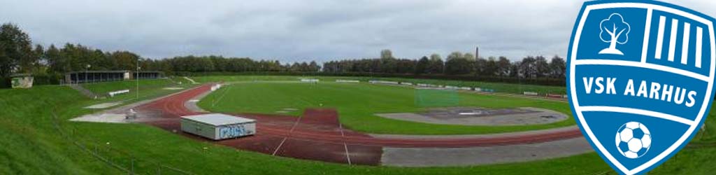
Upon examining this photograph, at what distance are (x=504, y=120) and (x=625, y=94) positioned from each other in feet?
156

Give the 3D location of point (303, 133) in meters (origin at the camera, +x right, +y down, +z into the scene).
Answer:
(-4.26, 3.60, 40.97)

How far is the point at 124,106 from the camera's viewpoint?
63531mm

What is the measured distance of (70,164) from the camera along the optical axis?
2186cm

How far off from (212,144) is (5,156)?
18.2 meters

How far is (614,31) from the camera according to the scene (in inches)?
251

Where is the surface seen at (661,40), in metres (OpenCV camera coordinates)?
(3.65, -0.57, 6.27)

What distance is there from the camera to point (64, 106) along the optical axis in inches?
2408

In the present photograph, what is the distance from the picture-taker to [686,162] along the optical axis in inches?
931

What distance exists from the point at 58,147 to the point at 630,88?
2719cm

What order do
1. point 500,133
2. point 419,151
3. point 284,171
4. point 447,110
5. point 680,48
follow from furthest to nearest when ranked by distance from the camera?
point 447,110
point 500,133
point 419,151
point 284,171
point 680,48

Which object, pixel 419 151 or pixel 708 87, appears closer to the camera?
pixel 708 87

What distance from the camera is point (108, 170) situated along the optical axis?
2412 cm

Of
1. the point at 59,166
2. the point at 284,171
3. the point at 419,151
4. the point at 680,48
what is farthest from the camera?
the point at 419,151

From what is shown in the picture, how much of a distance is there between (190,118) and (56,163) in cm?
1949

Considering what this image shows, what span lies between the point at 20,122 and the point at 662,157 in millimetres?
39405

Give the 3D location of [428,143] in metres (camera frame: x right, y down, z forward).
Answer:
(5.01, 3.93, 36.78)

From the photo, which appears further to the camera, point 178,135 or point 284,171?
point 178,135

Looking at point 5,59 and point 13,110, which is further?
point 5,59

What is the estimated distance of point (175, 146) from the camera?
3381 cm

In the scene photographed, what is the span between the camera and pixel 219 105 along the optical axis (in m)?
67.5

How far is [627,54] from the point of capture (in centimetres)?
631

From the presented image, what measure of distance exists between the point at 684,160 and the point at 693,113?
2123 cm
